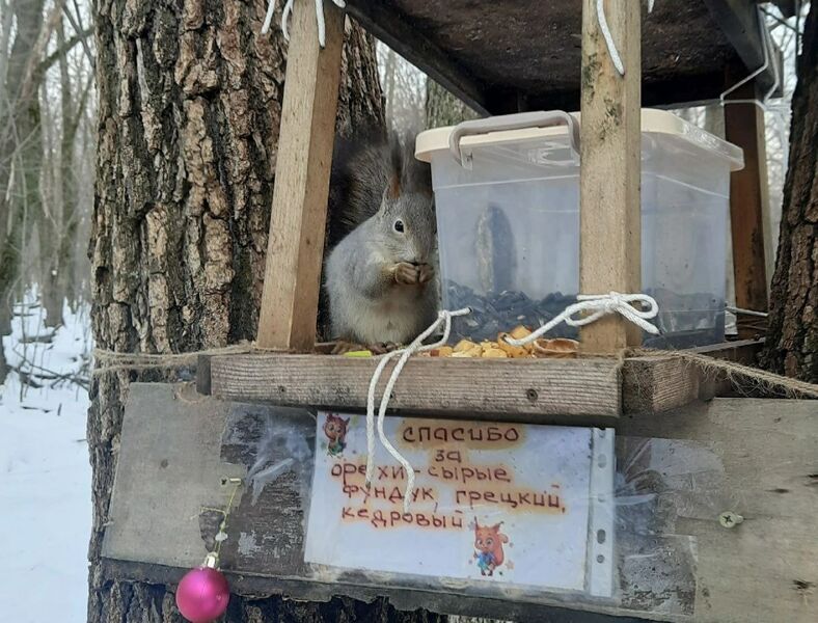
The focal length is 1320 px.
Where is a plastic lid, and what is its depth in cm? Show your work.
Location: (649, 127)
Edges: (415, 142), (739, 149)
Apparent size = sqrt((739 - 415)^2 + (149 - 142)^2) = 324 px
Physical size: about 27.4 cm
Distance from the camera = focal length * physical size / apparent size = 1320 * 27.4 / 324 = 111.6 cm
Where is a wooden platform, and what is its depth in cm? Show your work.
Location: (472, 382)
Edges: (198, 382), (751, 357)
Apparent size = sqrt((751 - 198)^2 + (382 - 357)^2) = 554 px
Physical size: about 41.4 cm
Distance from the camera = focal length * physical size / apparent size = 1320 * 41.4 / 554 = 98.6 cm
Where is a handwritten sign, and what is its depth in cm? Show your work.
Location: (458, 502)
Edges: (312, 493), (609, 495)
Apparent size = sqrt((609 - 312)^2 + (495 - 493)^2) = 297 px
Physical size: about 24.8 cm
Distance from the camera = focal length * physical size / apparent size = 1320 * 24.8 / 297 = 110.2 cm
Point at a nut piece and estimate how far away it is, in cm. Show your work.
Location: (555, 348)
Edges: (534, 347), (578, 348)
Apparent size = sqrt((578 - 534)^2 + (348 - 347)^2) = 44 px
Physical size: about 3.5 cm
Distance from the camera = focal length * physical size / apparent size = 1320 * 3.5 / 44 = 105.0 cm
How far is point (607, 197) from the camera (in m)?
0.988
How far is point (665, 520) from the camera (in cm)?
104.8
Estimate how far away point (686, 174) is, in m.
1.165
